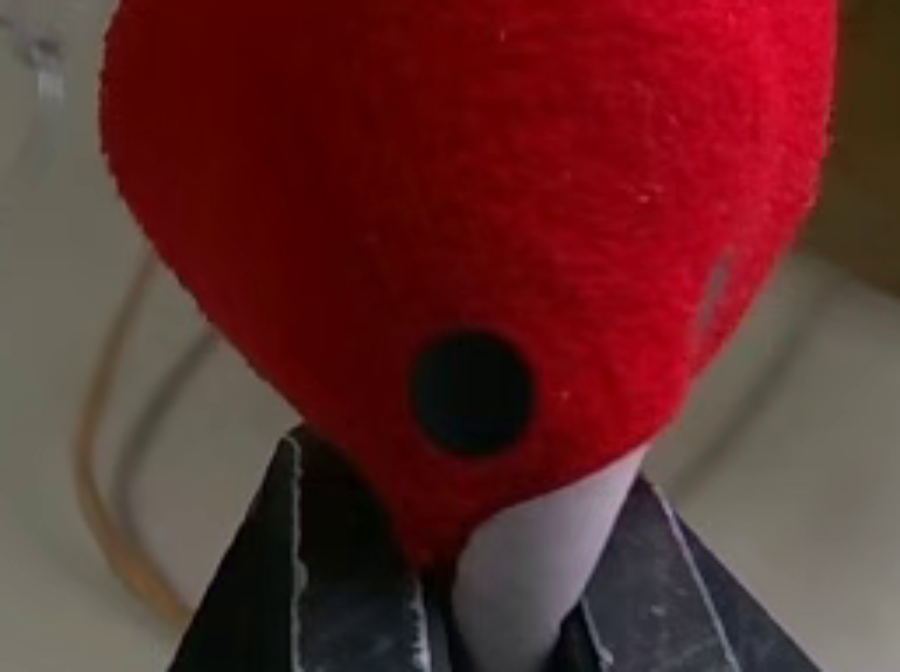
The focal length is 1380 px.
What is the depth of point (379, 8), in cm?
6.1
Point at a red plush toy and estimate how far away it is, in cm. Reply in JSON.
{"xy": [467, 106], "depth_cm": 6.1}
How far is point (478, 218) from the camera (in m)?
0.062
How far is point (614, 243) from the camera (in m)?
0.062
